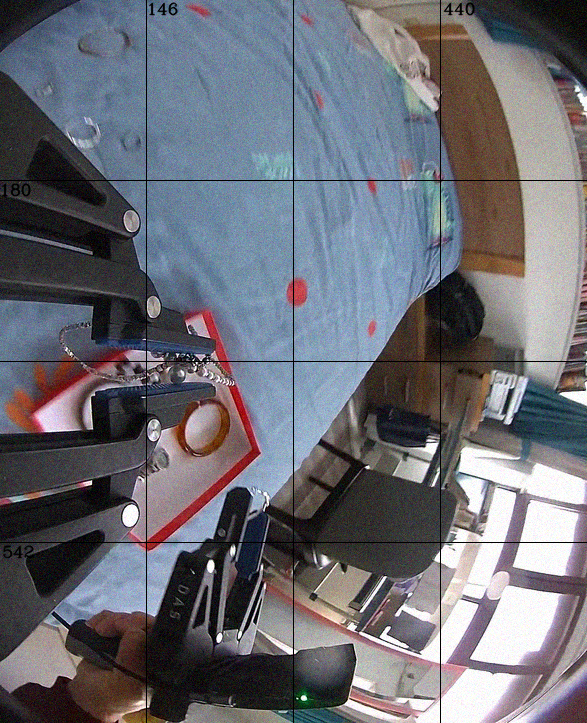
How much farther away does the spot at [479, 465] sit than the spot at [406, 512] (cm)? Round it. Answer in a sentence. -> My estimate is 64 cm.
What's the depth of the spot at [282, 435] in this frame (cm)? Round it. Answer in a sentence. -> I'd say 45 cm.
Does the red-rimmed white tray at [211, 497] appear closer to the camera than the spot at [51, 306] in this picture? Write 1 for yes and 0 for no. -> 0
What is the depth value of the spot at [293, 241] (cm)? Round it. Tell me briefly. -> 38 cm.
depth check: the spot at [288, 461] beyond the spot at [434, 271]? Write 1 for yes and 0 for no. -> 0
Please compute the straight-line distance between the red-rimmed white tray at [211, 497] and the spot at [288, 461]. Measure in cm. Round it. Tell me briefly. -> 21 cm or so.
